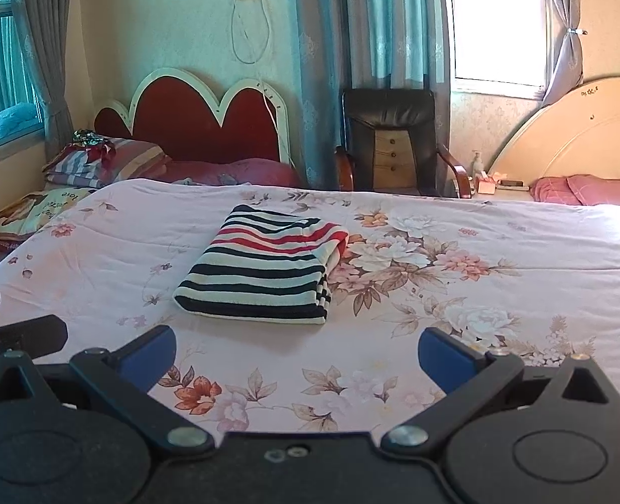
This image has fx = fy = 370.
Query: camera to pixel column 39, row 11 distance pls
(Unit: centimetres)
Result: 140
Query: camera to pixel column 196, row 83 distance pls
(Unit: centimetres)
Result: 190
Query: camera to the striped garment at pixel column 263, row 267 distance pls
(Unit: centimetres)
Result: 53
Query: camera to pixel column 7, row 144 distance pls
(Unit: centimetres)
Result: 155
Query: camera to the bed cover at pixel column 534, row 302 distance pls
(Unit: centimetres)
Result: 49
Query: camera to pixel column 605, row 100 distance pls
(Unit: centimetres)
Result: 140
